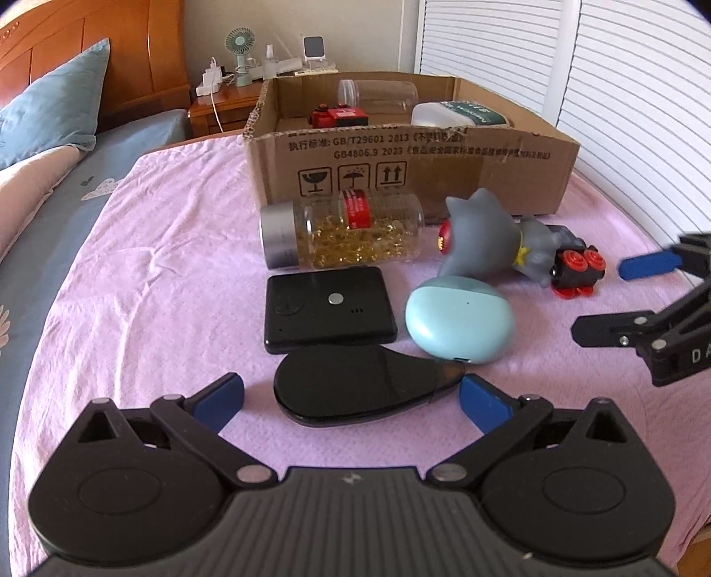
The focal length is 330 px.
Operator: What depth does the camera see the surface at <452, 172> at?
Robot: 20.5 cm
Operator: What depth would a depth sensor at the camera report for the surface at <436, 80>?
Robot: 36.1 cm
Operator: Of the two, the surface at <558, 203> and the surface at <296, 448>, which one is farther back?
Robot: the surface at <558, 203>
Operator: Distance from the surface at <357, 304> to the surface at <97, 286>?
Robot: 19.5 cm
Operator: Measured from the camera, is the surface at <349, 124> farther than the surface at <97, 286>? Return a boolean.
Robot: true
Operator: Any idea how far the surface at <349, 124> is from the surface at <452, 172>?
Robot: 14.3 cm
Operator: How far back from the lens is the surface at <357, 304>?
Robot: 17.6 cm
